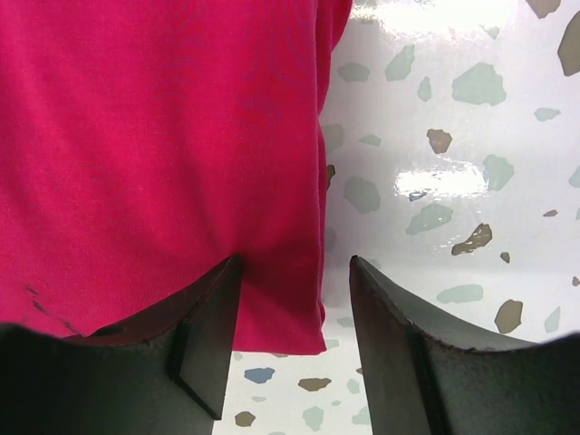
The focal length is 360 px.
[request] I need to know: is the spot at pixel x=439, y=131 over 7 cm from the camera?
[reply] yes
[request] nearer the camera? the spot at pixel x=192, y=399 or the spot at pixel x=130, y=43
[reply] the spot at pixel x=192, y=399
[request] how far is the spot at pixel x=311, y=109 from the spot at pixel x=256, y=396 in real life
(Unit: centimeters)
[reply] 17.3 cm
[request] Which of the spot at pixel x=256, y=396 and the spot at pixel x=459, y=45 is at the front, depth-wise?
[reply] the spot at pixel x=459, y=45
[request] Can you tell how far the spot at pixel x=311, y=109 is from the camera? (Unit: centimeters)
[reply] 12.4 cm
